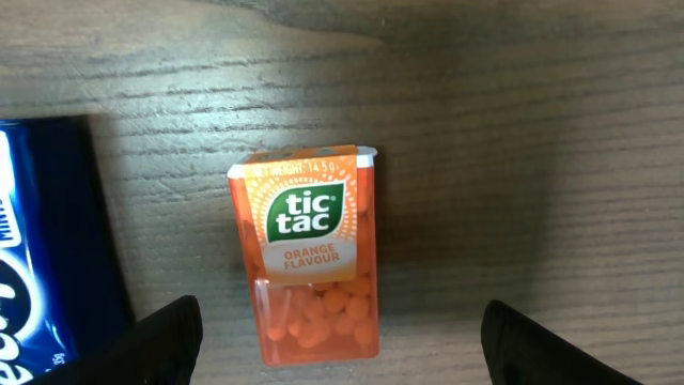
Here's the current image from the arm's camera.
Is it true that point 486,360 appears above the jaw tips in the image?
no
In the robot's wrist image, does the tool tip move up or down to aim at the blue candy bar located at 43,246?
up
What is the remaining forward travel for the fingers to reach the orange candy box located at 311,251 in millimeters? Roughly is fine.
7
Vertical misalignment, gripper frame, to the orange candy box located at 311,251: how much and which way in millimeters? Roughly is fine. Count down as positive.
-19
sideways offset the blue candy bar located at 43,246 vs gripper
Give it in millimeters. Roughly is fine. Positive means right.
-77
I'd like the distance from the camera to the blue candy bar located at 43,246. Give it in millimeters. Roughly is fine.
90
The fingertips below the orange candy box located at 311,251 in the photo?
yes
